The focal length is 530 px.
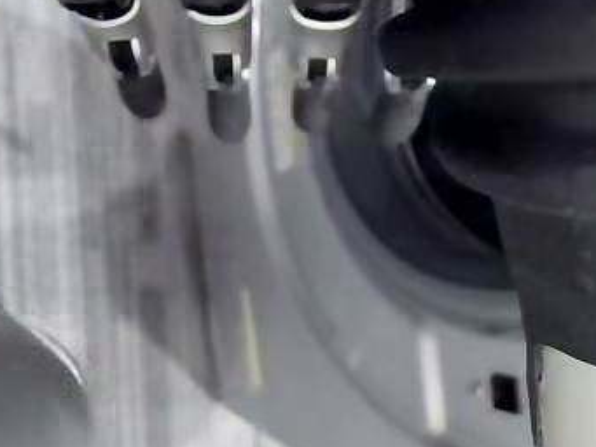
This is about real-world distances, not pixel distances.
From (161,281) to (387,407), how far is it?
35.2cm

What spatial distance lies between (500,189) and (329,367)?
344 mm

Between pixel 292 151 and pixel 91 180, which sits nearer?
pixel 292 151

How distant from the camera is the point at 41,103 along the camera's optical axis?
0.575 m

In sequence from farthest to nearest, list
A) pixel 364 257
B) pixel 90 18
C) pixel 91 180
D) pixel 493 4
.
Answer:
pixel 91 180, pixel 364 257, pixel 90 18, pixel 493 4

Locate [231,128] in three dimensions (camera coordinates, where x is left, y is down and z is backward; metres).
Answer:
(0.024, -0.033, -0.186)

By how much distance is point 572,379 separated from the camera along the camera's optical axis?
0.079 m

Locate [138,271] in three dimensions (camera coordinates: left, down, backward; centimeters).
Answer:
(18.4, 5.7, -60.0)

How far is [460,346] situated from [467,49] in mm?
244

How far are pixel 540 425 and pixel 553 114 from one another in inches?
2.34

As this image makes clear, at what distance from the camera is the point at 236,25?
0.150 m

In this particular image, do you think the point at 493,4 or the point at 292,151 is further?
the point at 292,151

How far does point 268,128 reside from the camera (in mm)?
458

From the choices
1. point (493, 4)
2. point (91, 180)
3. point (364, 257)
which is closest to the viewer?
point (493, 4)

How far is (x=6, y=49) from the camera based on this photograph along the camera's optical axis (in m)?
0.566

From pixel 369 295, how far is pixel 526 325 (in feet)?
0.883

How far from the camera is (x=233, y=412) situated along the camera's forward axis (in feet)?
2.016

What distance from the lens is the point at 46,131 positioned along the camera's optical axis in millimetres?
574

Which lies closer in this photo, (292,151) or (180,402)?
(292,151)

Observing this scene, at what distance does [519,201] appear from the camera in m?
0.068

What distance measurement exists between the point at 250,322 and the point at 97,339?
183 millimetres

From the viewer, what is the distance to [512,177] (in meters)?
0.066

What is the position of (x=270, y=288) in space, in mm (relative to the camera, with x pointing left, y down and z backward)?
(26, 60, -476)
